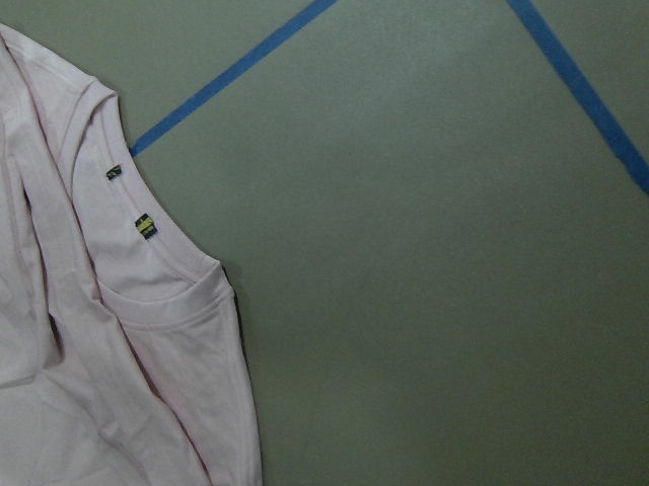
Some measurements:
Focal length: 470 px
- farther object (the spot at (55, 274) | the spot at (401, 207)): spot at (55, 274)
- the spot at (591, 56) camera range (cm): 25
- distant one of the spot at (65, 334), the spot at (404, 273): spot at (65, 334)
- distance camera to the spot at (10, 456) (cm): 37
